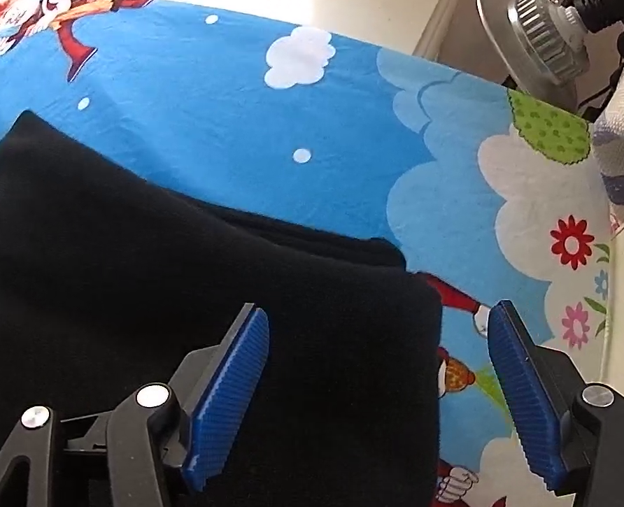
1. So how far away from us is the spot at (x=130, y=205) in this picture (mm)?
about 184mm
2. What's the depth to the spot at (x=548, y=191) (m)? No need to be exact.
about 0.28m
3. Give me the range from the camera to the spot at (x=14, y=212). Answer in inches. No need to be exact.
about 7in
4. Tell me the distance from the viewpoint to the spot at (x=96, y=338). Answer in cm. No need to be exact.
about 17cm
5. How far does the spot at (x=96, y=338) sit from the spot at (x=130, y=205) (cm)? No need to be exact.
about 6cm
